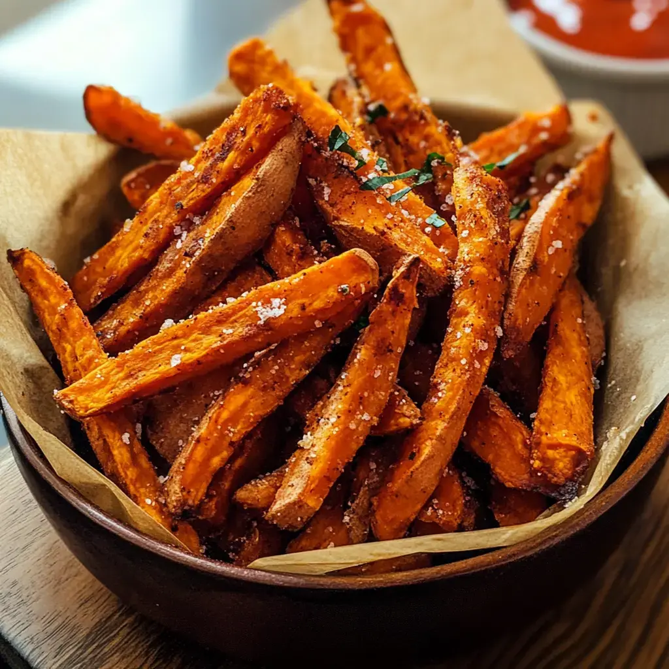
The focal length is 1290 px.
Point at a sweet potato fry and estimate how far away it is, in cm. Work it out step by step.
Position in the image: (455, 352)
Edges: (398, 536), (500, 183)
Size in pixels = √((500 − 398)² + (536 − 183)²) = 367 px
Physical size ≈ 8.8 cm
Depth = focal length × physical size ÷ size in pixels = 1290 × 8.8 ÷ 367 = 30.9 cm
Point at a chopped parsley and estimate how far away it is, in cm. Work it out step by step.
Position in the image: (343, 145)
Edges: (330, 132), (362, 165)
Size in pixels = √((362 − 330)² + (165 − 132)²) = 46 px
Physical size ≈ 1.2 cm
Depth = focal length × physical size ÷ size in pixels = 1290 × 1.2 ÷ 46 = 33.7 cm
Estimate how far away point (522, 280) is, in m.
0.326
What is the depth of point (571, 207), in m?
0.354
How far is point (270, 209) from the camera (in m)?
0.323
